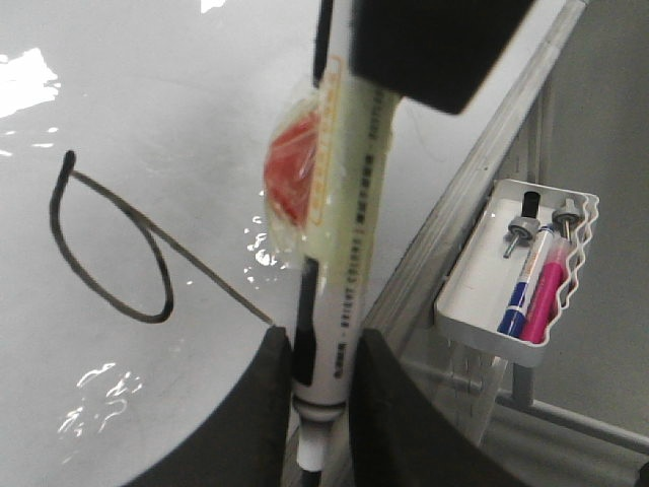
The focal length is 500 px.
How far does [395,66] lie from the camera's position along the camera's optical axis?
0.08 metres

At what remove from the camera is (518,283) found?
1.395ft

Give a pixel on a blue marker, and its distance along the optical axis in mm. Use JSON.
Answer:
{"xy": [522, 298], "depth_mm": 410}

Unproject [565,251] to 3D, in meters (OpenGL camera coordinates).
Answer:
(0.214, -0.025, -0.450)

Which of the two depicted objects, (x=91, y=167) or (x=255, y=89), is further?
(x=255, y=89)

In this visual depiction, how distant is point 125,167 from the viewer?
186 millimetres

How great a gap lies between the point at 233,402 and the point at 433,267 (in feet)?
0.56

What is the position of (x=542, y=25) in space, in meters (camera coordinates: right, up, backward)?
(0.190, 0.173, -0.443)

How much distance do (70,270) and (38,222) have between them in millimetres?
19

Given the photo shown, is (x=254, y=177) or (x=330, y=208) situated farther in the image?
(x=254, y=177)

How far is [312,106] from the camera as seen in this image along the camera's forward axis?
109 mm

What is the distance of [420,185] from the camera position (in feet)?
0.88

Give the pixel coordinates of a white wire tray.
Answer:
[477,329]

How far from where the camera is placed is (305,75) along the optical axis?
0.840 ft

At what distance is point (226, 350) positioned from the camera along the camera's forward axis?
0.587 feet

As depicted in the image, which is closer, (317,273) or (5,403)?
(317,273)

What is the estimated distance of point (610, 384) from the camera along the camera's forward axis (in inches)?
45.35

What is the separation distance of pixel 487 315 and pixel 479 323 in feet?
0.06
